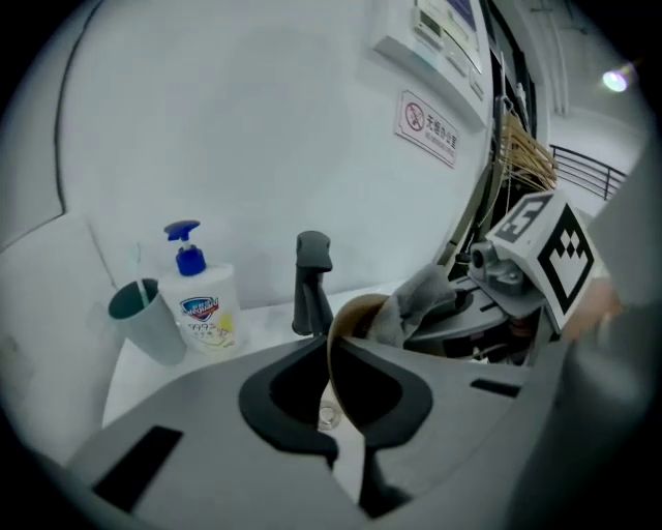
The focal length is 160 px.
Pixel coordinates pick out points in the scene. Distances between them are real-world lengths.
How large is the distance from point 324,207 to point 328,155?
0.307ft

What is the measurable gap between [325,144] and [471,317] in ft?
0.99

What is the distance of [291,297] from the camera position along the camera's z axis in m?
0.34

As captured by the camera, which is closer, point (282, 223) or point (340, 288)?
point (282, 223)

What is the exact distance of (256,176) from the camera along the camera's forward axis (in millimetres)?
217

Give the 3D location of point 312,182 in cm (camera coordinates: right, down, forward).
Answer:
(-2.9, -13.8, 25.6)

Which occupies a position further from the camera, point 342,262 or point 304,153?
point 342,262

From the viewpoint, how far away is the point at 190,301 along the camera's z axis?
0.14 m

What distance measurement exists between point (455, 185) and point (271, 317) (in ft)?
2.02

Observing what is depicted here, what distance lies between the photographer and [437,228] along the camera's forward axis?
0.43 meters

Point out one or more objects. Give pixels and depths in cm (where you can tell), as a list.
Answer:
- cloth (419, 299): 10.7 cm
- brown bowl (351, 330)

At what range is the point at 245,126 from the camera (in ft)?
0.57

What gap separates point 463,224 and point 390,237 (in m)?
0.32

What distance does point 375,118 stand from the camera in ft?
0.76

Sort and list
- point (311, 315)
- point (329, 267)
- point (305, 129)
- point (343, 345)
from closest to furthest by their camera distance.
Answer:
point (343, 345) → point (329, 267) → point (311, 315) → point (305, 129)

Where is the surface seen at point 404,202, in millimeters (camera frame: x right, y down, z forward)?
(184, -143, 344)

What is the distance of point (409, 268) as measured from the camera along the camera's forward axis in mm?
455

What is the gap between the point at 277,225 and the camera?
0.27 meters
